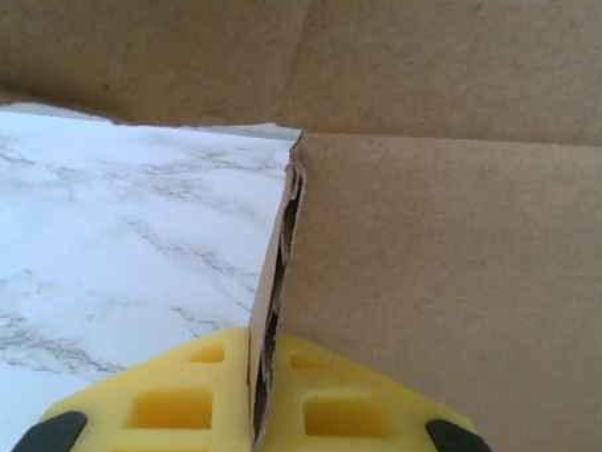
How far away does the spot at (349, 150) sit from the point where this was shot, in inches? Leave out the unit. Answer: 2.6
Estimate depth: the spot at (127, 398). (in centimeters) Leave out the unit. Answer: 6.8
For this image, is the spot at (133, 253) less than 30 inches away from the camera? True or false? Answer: true
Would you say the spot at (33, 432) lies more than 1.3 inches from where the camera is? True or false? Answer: true
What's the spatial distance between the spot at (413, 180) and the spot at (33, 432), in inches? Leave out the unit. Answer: 2.3
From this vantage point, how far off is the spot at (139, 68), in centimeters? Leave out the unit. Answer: 5.4
